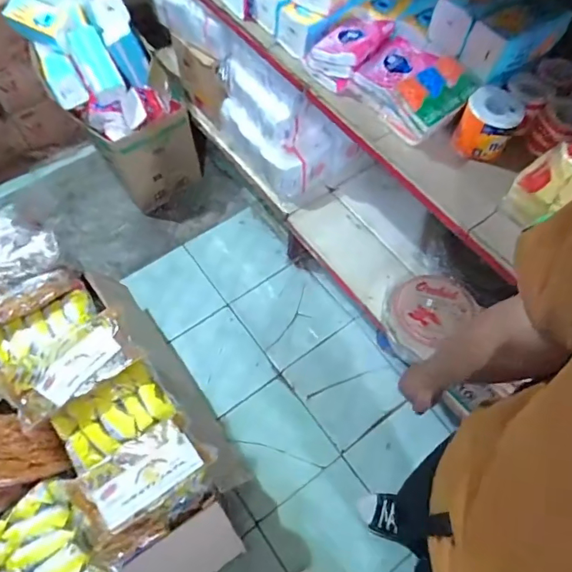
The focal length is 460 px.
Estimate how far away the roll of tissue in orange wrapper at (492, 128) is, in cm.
86.2
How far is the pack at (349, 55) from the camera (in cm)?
96.1
